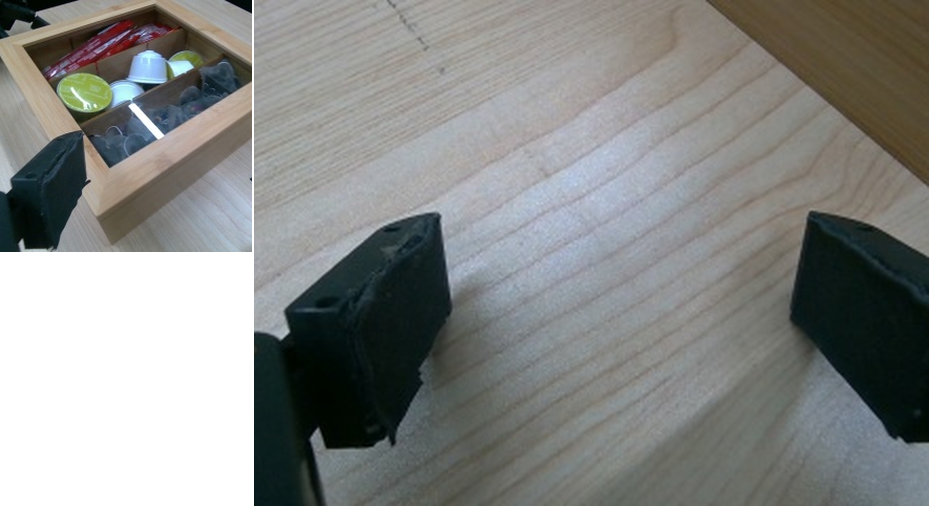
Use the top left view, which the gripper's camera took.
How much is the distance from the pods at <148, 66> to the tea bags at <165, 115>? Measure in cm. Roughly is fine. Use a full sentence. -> A string stretched from the pods at <148, 66> to the tea bags at <165, 115> would measure 6 cm.
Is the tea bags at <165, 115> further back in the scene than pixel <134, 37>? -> no
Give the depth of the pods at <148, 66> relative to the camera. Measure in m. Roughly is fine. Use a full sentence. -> Looking through the camera, the pods at <148, 66> is about 0.25 m away.
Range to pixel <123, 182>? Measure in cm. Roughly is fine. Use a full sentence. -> From the viewpoint of this photo, pixel <123, 182> is 15 cm away.
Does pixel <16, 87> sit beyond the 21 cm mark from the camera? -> yes
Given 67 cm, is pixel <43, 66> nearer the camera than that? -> yes
